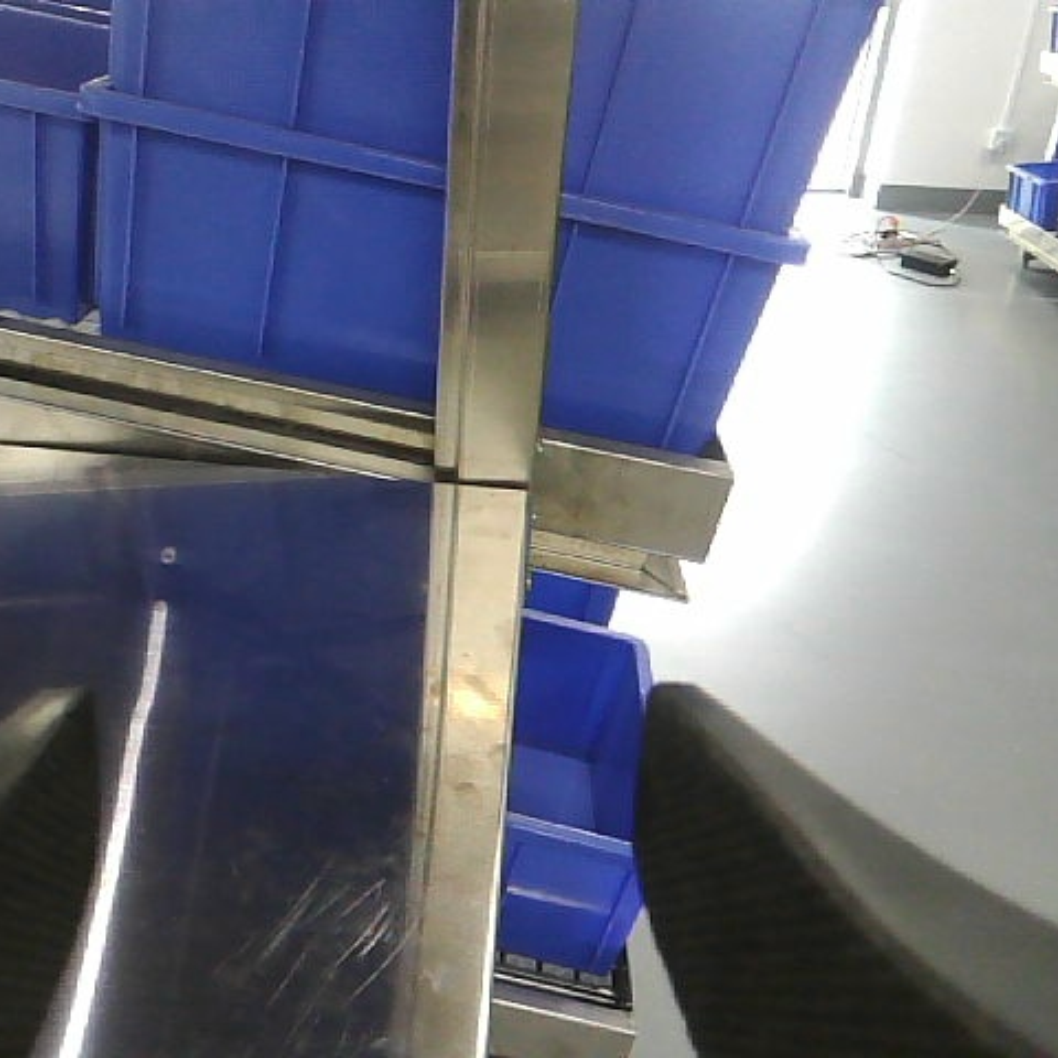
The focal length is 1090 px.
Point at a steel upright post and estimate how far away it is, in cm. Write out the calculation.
Pixel: (499, 243)
Edges: (430, 523), (528, 531)
Span in pixels = √((528 − 430)² + (531 − 523)²) = 98 px
Real span ≈ 5.9 cm
Depth = focal length × real span ÷ span in pixels = 1090 × 5.9 ÷ 98 = 65.6 cm
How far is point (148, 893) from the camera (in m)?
0.397
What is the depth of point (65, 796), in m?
0.099
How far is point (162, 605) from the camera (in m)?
0.567
